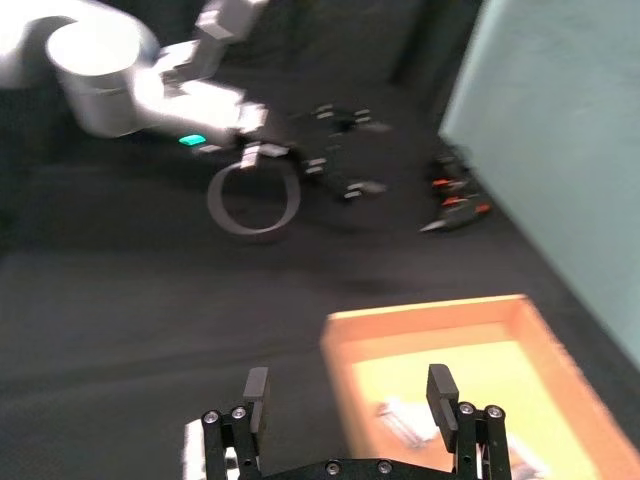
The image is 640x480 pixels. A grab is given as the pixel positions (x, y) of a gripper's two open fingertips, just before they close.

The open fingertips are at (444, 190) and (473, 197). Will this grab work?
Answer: No

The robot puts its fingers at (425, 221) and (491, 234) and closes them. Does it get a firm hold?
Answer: No

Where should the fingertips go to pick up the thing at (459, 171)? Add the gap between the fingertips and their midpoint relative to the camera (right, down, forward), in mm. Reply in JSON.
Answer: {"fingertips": [[430, 186], [488, 201]], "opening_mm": 84, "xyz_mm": [194, -65, 543]}

